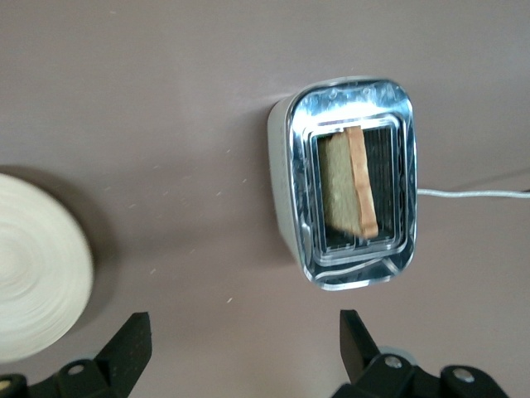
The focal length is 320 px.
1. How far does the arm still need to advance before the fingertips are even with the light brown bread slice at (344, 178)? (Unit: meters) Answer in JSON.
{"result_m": 0.188}
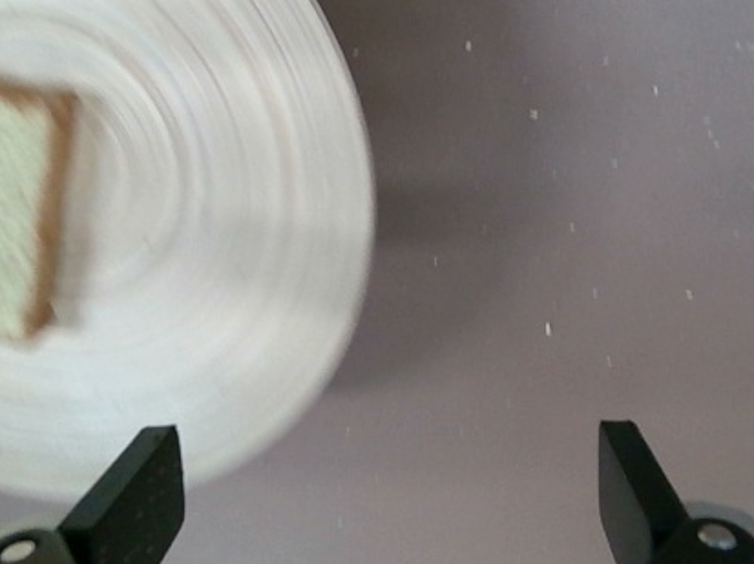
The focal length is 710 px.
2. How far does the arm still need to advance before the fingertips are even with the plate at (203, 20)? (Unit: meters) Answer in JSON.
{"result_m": 0.159}
